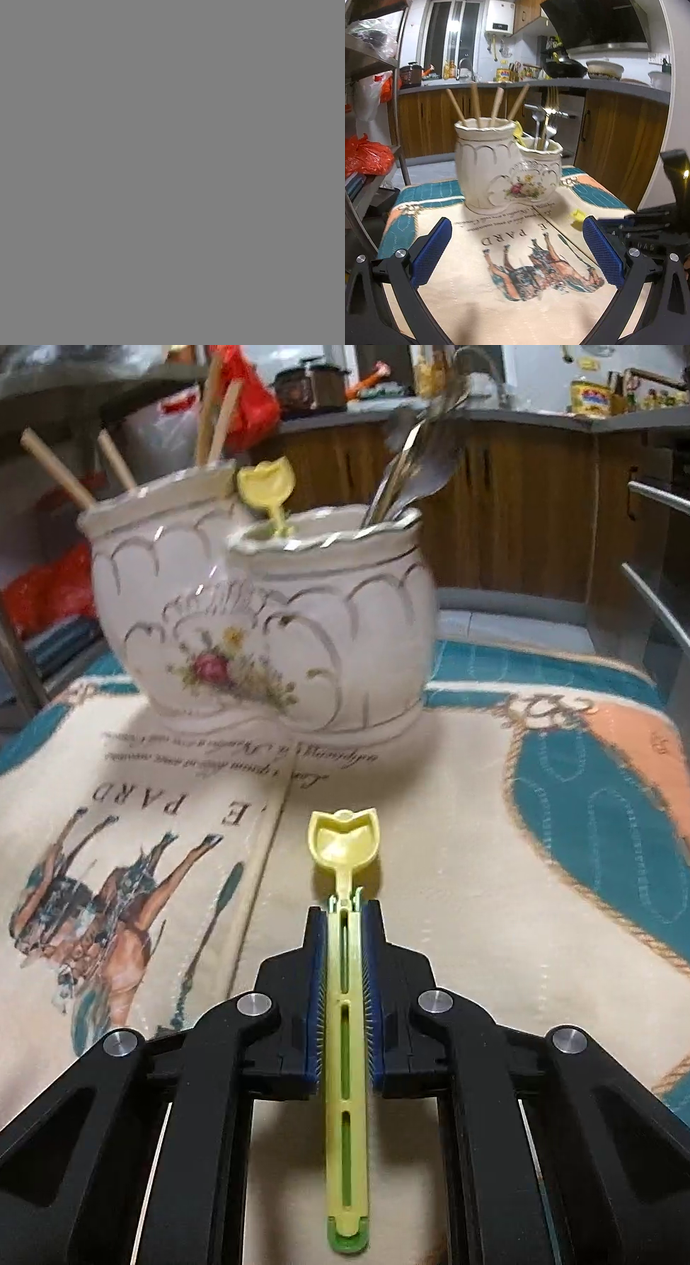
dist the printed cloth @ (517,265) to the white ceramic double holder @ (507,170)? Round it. Approximately 0.12 m.
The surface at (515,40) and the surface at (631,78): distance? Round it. 1.60 m or so.
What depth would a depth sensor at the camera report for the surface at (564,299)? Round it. Its depth is about 0.13 m.
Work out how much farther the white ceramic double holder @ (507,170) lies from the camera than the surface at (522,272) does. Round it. About 0.06 m.
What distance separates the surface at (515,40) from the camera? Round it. 1.64 m or so.
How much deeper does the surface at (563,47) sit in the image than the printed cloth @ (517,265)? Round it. 1.06 m farther.
